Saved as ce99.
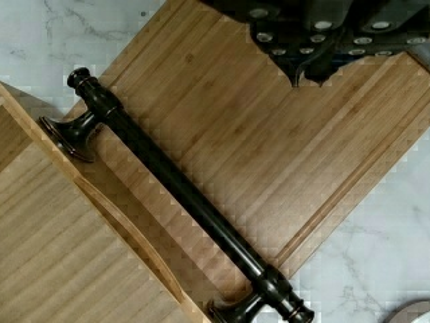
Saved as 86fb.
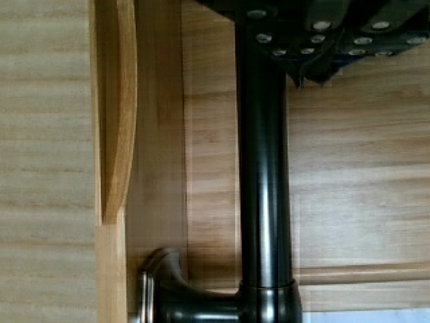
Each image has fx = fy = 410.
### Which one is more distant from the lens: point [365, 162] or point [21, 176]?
point [21, 176]

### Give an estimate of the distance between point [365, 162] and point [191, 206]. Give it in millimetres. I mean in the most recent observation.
101

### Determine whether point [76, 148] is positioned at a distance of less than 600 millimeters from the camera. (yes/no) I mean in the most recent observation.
yes

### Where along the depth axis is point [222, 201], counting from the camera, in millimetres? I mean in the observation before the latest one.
436

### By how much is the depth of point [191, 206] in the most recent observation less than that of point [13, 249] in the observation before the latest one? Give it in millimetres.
214

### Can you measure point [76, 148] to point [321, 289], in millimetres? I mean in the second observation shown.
165

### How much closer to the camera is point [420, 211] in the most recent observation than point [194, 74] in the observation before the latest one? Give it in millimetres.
230

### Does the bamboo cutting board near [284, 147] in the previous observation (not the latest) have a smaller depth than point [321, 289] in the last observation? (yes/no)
no

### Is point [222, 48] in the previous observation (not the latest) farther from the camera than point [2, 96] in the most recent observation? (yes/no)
yes

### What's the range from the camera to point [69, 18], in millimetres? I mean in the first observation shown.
484

